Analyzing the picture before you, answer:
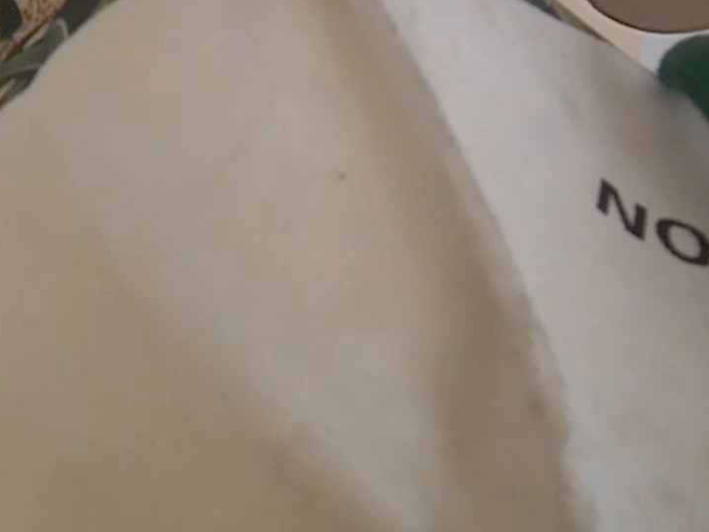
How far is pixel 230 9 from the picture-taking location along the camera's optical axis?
0.115 m

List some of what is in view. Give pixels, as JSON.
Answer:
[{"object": "tote bag", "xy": [208, 358]}]

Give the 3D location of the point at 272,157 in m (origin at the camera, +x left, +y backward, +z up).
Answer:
(0.014, -0.107, 0.016)

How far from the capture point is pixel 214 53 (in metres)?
0.114

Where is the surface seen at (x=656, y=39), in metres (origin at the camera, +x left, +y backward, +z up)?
(-0.217, -0.605, 0.159)

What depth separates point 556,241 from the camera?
0.368 ft

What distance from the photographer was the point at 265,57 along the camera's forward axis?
0.112m

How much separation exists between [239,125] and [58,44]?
47 mm

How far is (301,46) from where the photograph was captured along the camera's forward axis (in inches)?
4.40

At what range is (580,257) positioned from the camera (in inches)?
4.51

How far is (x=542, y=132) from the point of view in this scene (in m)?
0.127

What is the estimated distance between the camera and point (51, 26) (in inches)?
5.01
